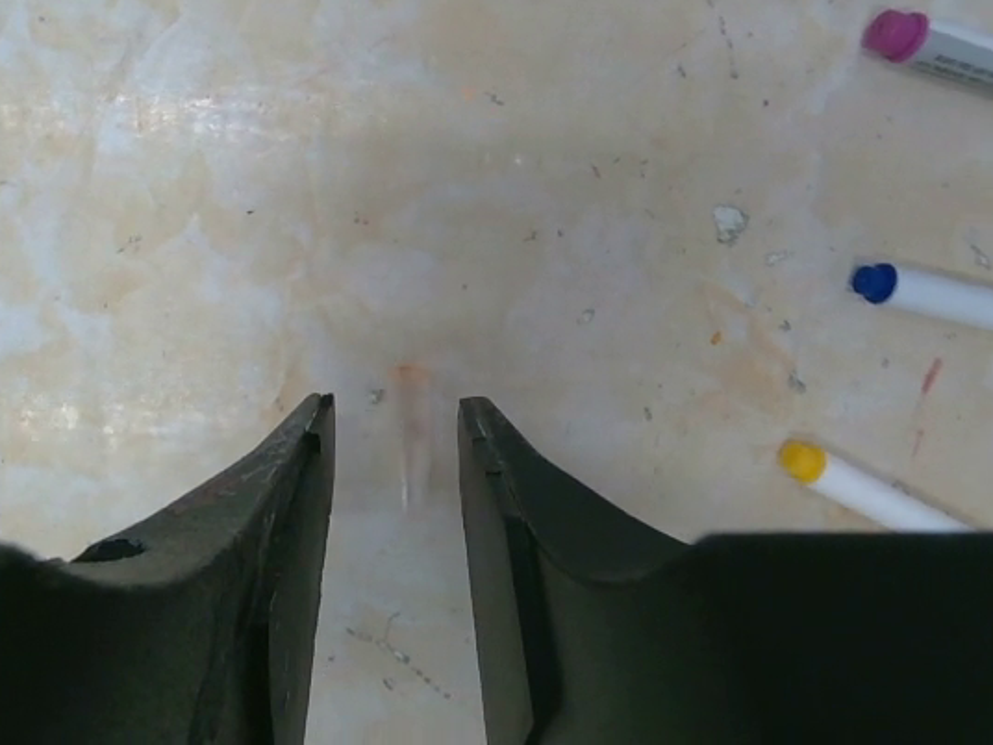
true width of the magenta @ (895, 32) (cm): 1.1
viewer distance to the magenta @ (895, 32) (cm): 15.4
